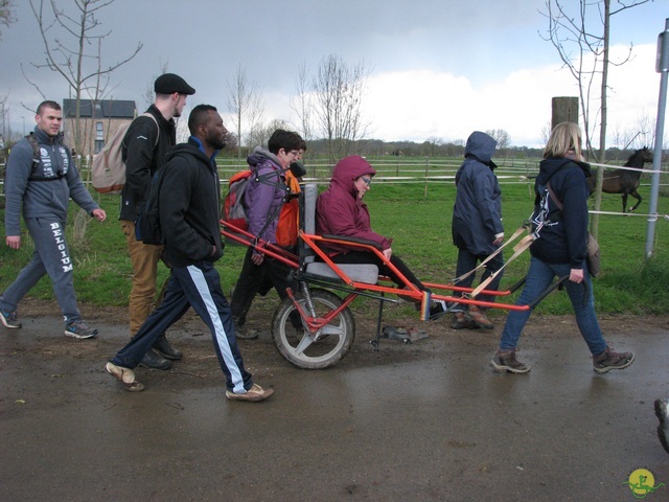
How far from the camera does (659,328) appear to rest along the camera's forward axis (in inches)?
231

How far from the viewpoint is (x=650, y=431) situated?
3725mm

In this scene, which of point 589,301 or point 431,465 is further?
point 589,301

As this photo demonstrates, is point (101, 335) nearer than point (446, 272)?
Yes

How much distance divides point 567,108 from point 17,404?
19.6ft

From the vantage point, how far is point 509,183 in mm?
29359

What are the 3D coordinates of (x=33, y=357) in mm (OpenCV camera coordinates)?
(-2445, 863, 4801)

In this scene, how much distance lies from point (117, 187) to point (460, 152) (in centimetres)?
4127

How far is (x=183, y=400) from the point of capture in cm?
406

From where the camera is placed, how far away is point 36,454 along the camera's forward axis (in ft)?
10.7

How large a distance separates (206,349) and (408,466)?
7.96 ft

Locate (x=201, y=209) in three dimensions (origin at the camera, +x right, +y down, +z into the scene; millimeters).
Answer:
(-890, -276, 3943)

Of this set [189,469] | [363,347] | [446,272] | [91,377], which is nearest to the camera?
[189,469]

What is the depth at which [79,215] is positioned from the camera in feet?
29.6

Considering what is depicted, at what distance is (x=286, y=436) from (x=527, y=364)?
2260mm

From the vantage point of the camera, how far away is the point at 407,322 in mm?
5988

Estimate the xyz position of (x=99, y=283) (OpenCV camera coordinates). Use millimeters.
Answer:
(-2768, 388, 6961)

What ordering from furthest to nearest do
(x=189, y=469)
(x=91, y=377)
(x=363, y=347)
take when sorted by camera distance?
1. (x=363, y=347)
2. (x=91, y=377)
3. (x=189, y=469)

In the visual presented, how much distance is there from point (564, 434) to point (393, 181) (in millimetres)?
24605

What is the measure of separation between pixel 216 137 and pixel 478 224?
2.99 meters

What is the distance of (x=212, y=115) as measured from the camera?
160 inches

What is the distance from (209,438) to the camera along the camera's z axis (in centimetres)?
350

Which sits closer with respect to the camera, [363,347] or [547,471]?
[547,471]
